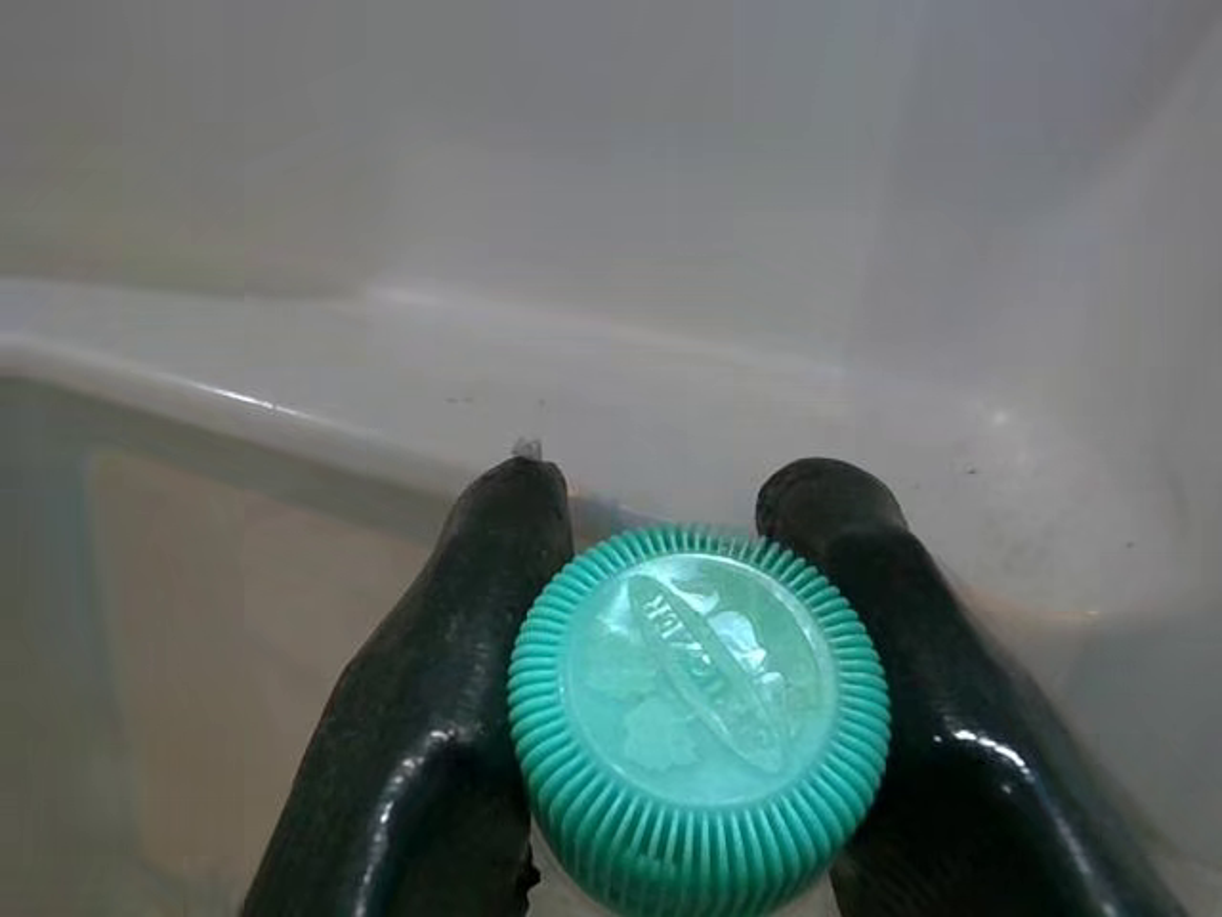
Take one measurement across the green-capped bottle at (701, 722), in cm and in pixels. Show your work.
Physical span ≈ 3.0 cm
Edges: (512, 722), (888, 722)
Apparent span = 888 - 512 = 376 px
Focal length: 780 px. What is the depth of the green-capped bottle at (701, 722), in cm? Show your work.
Distance from the camera = focal length * physical span / apparent span = 780 * 3.0 / 376 = 6.2 cm
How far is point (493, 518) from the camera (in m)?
0.078
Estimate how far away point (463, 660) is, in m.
0.062
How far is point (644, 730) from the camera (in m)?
0.061
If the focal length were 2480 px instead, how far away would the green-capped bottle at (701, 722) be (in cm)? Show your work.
Distance from the camera = focal length * physical span / apparent span = 2480 * 3.0 / 376 = 19.8 cm
